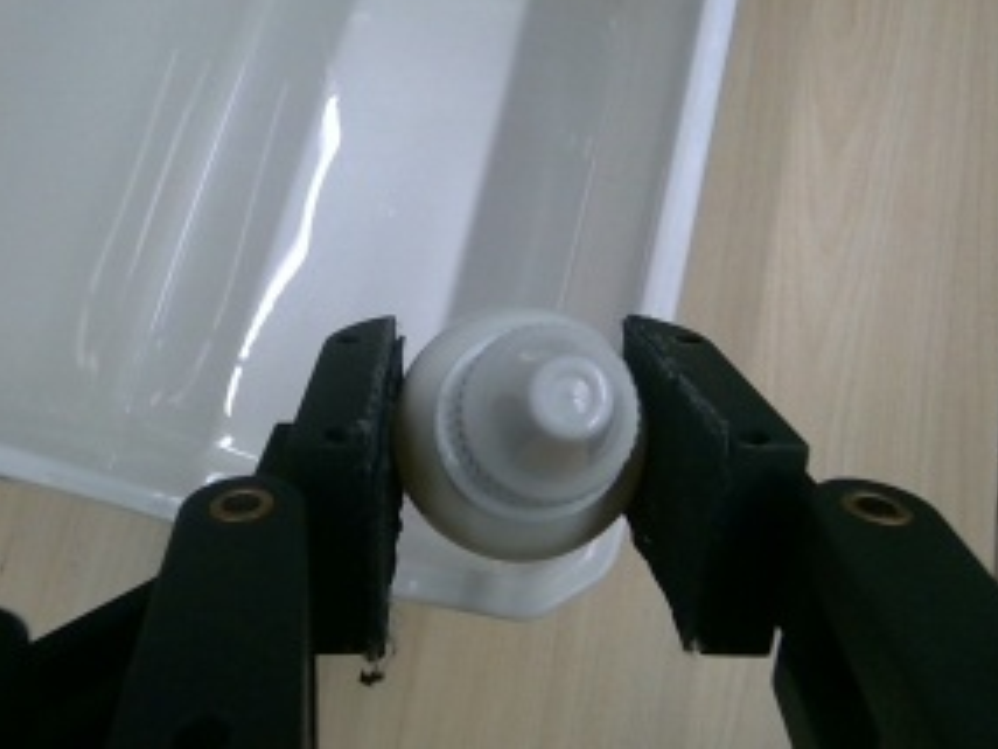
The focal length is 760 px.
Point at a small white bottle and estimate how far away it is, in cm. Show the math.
Location: (527, 442)
Endpoints: (521, 309), (521, 561)
Span in pixels = 561 − 309 = 252 px
True span ≈ 2.9 cm
Distance from the camera = focal length × true span ÷ span in pixels = 760 × 2.9 ÷ 252 = 8.7 cm
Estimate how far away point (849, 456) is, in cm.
27.2
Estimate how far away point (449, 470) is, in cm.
8.7
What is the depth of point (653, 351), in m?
0.095
